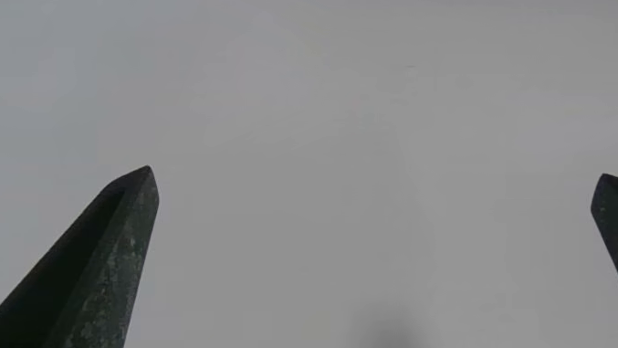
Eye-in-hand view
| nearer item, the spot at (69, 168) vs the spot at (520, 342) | spot at (520, 342) |
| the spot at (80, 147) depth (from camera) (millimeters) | 278 |
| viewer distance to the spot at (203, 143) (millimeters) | 272 |
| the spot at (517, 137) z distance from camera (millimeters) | 259 |
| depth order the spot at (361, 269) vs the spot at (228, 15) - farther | spot at (228, 15) |
